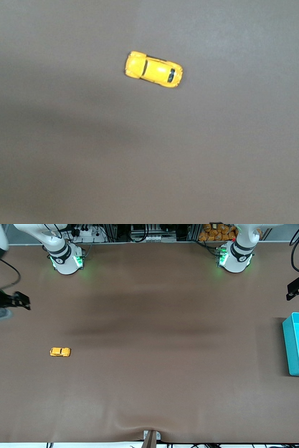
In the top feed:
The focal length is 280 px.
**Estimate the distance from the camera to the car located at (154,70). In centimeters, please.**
50.0 centimetres

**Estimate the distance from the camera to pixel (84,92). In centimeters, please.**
55.0 centimetres

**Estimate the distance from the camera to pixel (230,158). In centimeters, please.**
56.1 centimetres

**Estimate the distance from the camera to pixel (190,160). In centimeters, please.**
56.5 centimetres

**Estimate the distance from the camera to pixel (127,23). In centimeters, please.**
52.3 centimetres

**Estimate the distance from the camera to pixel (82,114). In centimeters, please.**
55.8 centimetres

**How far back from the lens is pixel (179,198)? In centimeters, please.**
58.2 centimetres

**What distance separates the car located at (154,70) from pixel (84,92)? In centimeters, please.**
15.1 centimetres

